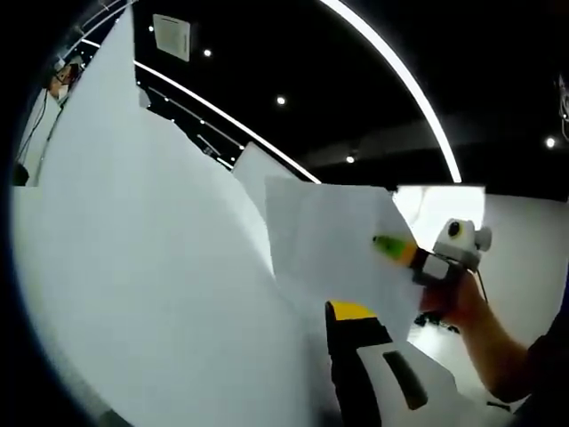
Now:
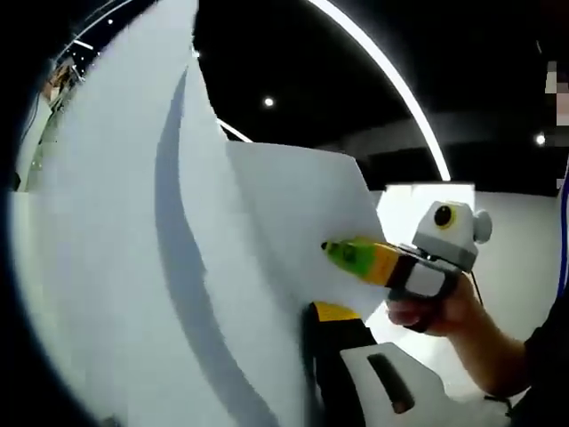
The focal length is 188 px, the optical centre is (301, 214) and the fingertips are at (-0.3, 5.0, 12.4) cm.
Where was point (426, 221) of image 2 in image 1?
[442, 233]
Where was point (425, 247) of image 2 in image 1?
[442, 252]
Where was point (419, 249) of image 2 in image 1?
[437, 253]
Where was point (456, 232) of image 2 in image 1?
[463, 241]
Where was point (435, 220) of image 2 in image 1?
[448, 232]
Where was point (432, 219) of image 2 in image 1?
[447, 231]
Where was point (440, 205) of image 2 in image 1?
[452, 221]
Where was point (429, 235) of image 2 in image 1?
[445, 243]
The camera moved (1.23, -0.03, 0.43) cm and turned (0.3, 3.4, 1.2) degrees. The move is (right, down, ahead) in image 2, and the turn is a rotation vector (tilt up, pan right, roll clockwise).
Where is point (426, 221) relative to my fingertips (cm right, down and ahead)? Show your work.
Match in image 1: (442, 233)
Lens distortion: too large to triangulate
Estimated depth ≈ 18.0 cm
Right of the camera ≈ 14.2 cm
Down from the camera ≈ 0.8 cm
Offset = (right, down, depth) - fingertips = (14.2, 0.8, 18.0) - (-0.3, 5.0, 12.4) = (14.5, -4.2, 5.6) cm
Between the fingers? no
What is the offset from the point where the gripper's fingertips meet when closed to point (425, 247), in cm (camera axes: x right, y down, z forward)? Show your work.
Match in image 1: (442, 252)
Lens distortion: too large to triangulate
Estimated depth ≈ 16.7 cm
Right of the camera ≈ 13.3 cm
Down from the camera ≈ 3.6 cm
Offset = (right, down, depth) - fingertips = (13.3, 3.6, 16.7) - (-0.3, 5.0, 12.4) = (13.6, -1.4, 4.3) cm
Between the fingers? no
